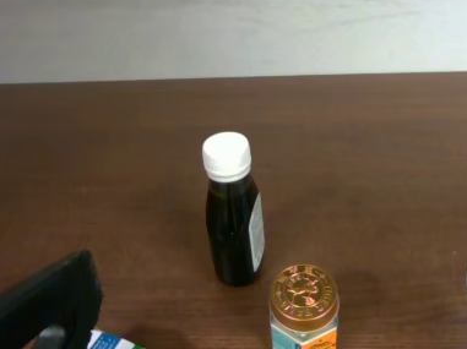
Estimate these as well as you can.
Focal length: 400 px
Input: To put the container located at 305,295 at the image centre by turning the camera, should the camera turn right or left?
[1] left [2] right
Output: [2]
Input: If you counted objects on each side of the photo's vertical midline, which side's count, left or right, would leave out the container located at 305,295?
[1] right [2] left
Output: [2]
